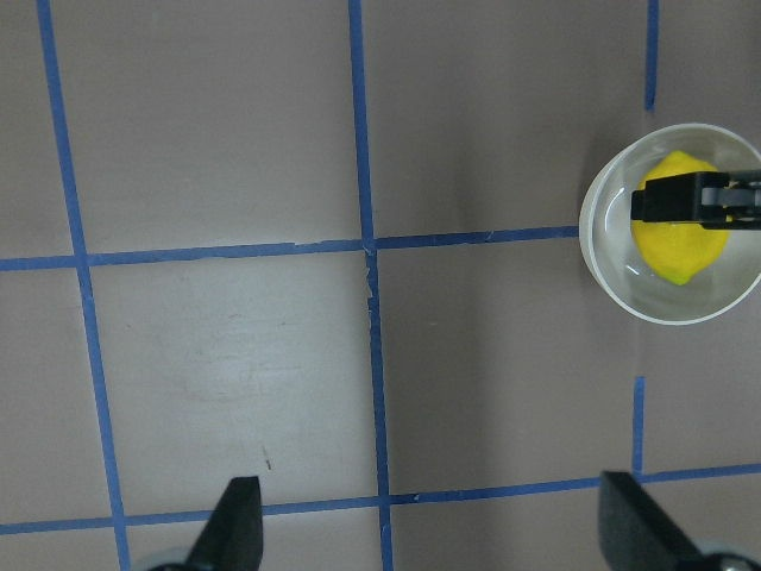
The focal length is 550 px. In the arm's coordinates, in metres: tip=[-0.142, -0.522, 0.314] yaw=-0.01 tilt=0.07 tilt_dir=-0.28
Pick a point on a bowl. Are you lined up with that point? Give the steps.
Bowl: pixel (651, 297)
Spot straight below the gripper: (376, 306)
Offset right in the picture ≈ 0.224 m
Offset up in the picture ≈ 0.006 m
Picture right, in the arm's axes = (cos(yaw), sin(yaw)) = (cos(-0.01), sin(-0.01)) = (1.000, -0.010)
Picture up, in the arm's axes = (-sin(yaw), cos(yaw)) = (0.010, 1.000)
Move = offset right × picture right + offset up × picture up = 0.224 × (1.000, -0.010) + 0.006 × (0.010, 1.000) = (0.224, 0.004) m
Target = tip + move = (-0.142, -0.522) + (0.224, 0.004) = (0.082, -0.518) m
Distance to move = √(0.224² + 0.004²) = 0.224 m
Lined up (within 0.02 m)? 0.224 ≥ 0.02, so no
